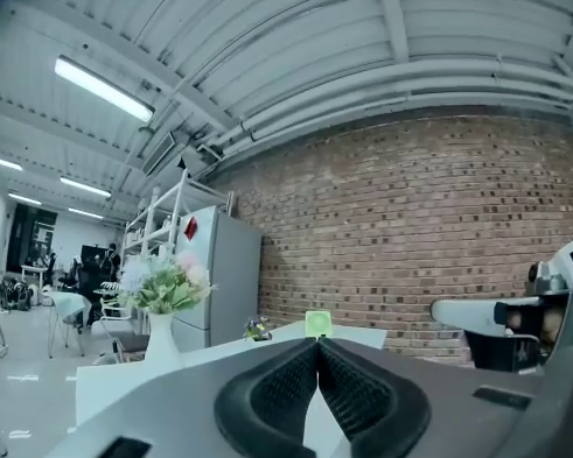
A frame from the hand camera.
Input: Tell me the distance from the viewpoint to the spot at pixel column 297, row 187. I need it in centimetres. Use a full sentence.
Output: The distance from the camera to the spot at pixel column 297, row 187 is 166 cm.
Input: Compute the norm of the vector from the spot at pixel column 252, row 258 to the spot at pixel column 281, row 202. I need it in centimetres. Use a full sentence.
Output: The distance from the spot at pixel column 252, row 258 to the spot at pixel column 281, row 202 is 60 cm.
Input: Which of these is closer to the viewer: the spot at pixel column 307, row 183 or the spot at pixel column 375, row 234? Use a full sentence.
Output: The nearer to the camera, of the spot at pixel column 307, row 183 and the spot at pixel column 375, row 234, is the spot at pixel column 375, row 234.
Input: Work out how far the spot at pixel column 176, row 194 is from the camera's viewpoint. I need it in centimetres. Use a full sentence.
Output: In this image, the depth of the spot at pixel column 176, row 194 is roughly 178 cm.
Input: How far back from the lens is the spot at pixel column 252, row 258? I need it in centimetres. Use a full sentence.
Output: The distance from the camera to the spot at pixel column 252, row 258 comes out to 153 cm.
Input: what depth is the spot at pixel column 281, row 202 at
I need it in centimetres. Use a full sentence.
Output: In camera coordinates, the spot at pixel column 281, row 202 has a depth of 172 cm.
Input: Where along the depth axis is the spot at pixel column 350, row 187, counting from the camera? I need it in centimetres. Use a full sentence.
Output: From the lens, the spot at pixel column 350, row 187 is about 136 cm away.
Input: For the log: distance between the spot at pixel column 307, row 183 and the spot at pixel column 350, row 187? I need it in centimetres. Use a full sentence.
Output: The vector from the spot at pixel column 307, row 183 to the spot at pixel column 350, row 187 has a length of 41 cm.
